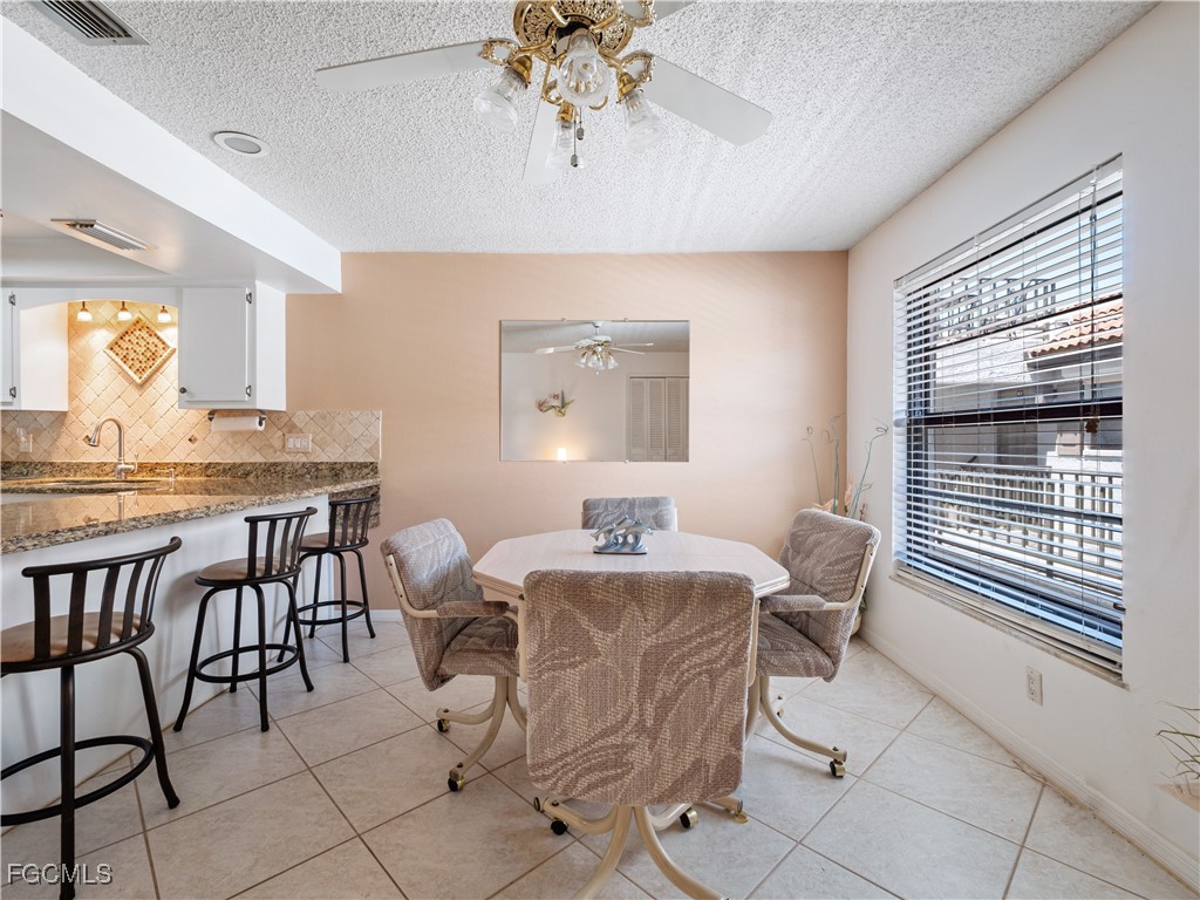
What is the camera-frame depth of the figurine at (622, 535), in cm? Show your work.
Edge pixels: (594, 533), (650, 533)
Physical size parallel to the image plane ≈ 22.3 cm
Size in pixels = 650 − 594 = 56 px
Focal length ≈ 550 px
Depth = focal length × physical size / size in pixels = 550 × 22.3 / 56 = 219.0 cm
